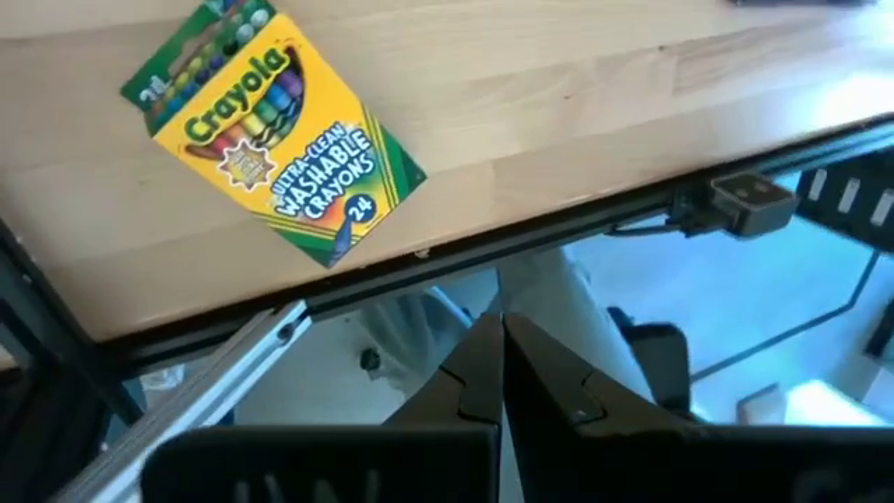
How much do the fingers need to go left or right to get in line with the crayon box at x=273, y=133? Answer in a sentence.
The off-center distance of the crayon box at x=273, y=133 from the gripper centerline is 8.8 cm left.

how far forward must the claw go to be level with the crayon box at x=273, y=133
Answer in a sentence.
The approach-axis offset between the TCP and the crayon box at x=273, y=133 is 10.6 cm.

